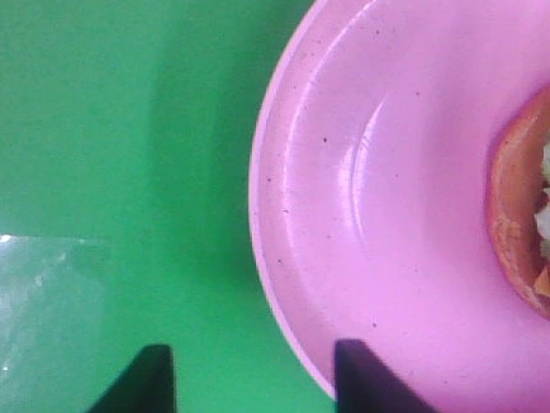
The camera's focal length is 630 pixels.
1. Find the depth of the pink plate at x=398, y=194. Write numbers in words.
two hundred thirty-six millimetres
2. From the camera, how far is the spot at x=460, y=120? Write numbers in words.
two hundred forty millimetres
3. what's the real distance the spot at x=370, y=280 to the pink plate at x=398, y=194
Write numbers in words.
thirty-three millimetres
